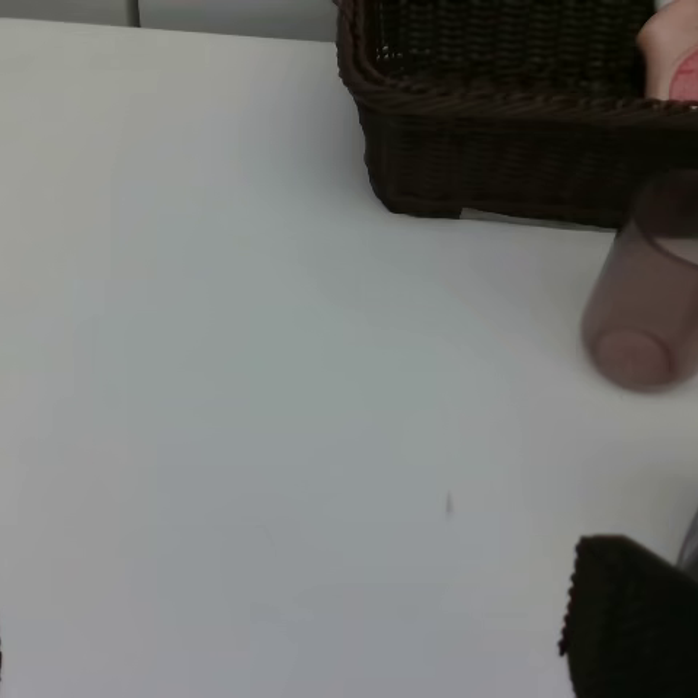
Looking down the gripper's axis, how far ahead of the tips is the cup? A rough figure will do. Reply in plain English.
The approach-axis offset between the TCP and the cup is 11 in.
Estimate how much forward motion is left before the fingertips come level with the dark basket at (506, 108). A rough figure will do. Reply in plain English.
The fingertips would come level with the dark basket after a forward move of 14 in.
how far to strafe and how far to raise or lower to aim at the dark basket
A rough figure will do. Reply in plain English.
The lateral and vertical move bringing the gripper in line with the dark basket is 5 in right and 1 in up.
From the jaws, how far left or right is the cup? A rough figure will do. Reply in plain English.
I need to move sideways to line up with the cup, and the move is 7 in right.
